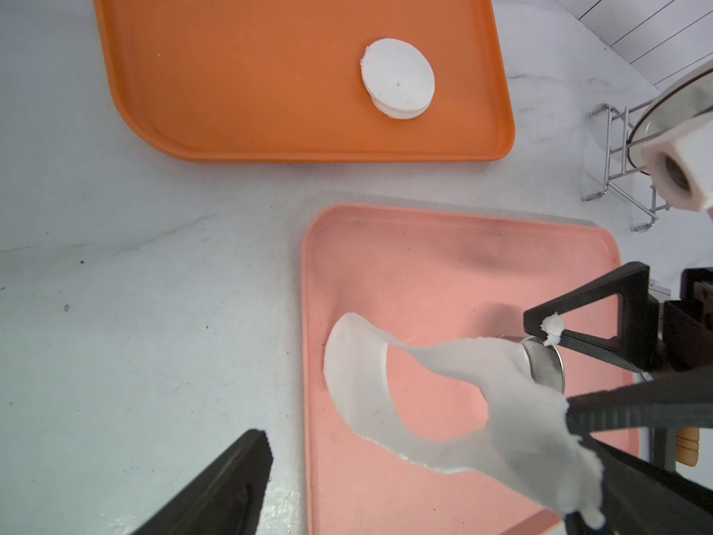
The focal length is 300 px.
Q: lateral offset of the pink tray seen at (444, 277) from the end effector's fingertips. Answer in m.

right by 0.047 meters

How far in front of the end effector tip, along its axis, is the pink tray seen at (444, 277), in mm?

167 millimeters

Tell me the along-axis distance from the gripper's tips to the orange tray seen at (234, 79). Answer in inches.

6.5 inches

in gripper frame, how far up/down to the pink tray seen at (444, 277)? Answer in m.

down by 0.037 meters

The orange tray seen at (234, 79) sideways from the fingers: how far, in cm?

left by 10.2 centimeters

